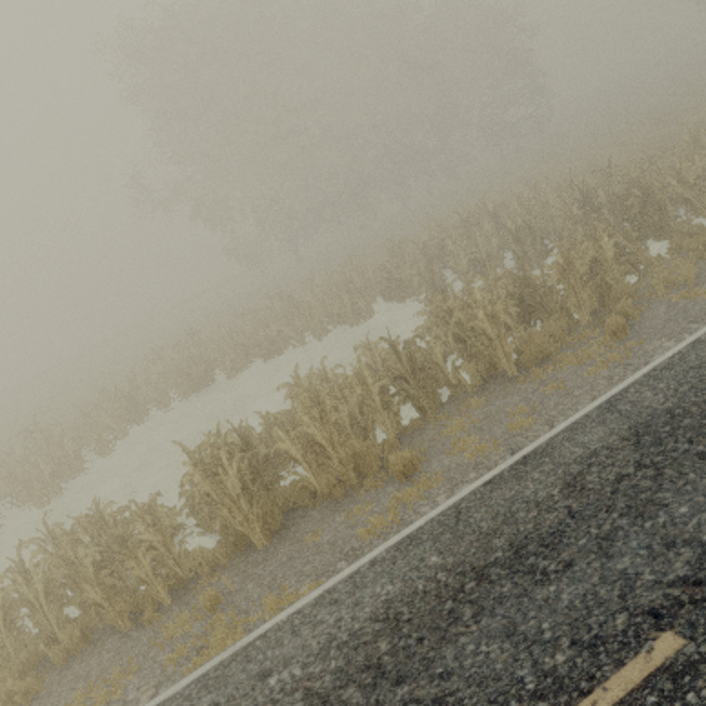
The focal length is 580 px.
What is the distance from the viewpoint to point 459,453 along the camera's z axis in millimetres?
9421

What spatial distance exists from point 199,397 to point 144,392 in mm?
2961

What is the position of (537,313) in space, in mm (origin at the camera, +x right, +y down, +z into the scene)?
(4212, -874, 13185)

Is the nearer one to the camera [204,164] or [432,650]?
[432,650]

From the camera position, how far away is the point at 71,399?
32671mm

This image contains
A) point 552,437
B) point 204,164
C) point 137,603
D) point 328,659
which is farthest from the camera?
point 204,164

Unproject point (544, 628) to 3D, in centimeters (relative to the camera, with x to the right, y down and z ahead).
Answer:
(180, 259, 533)

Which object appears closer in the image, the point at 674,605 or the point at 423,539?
the point at 674,605

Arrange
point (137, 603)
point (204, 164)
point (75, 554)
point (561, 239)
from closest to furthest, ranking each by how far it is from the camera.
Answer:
point (137, 603) → point (75, 554) → point (561, 239) → point (204, 164)

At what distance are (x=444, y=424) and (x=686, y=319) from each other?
15.1ft

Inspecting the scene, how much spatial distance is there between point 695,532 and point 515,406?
15.0 ft

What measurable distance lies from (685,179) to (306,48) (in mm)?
28448

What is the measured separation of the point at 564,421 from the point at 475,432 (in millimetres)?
1656

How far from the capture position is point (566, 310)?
12.6 meters

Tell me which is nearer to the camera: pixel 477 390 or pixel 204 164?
pixel 477 390

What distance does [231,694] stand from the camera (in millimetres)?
6493

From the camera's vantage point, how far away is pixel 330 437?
9844mm
